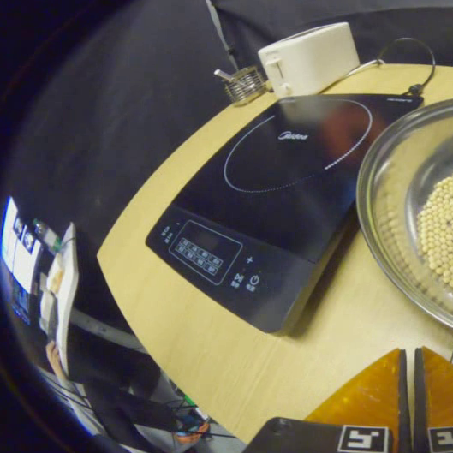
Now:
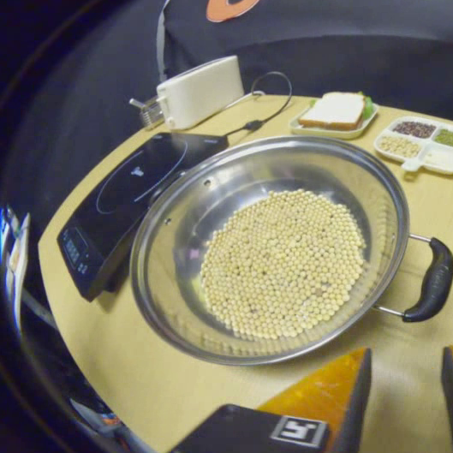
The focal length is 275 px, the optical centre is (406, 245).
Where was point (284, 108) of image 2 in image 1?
[433, 75]
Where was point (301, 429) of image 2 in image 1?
on the gripper
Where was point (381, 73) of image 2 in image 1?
out of view
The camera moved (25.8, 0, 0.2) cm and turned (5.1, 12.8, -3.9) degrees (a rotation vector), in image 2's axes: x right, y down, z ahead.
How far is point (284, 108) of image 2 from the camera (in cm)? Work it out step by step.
In image 1: (433, 75)
Lens distortion: too large to triangulate
Depth ≈ 52.5 cm
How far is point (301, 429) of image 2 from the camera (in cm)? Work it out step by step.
In image 1: it moves with the camera, so can't triangulate
Depth ≈ 6.1 cm
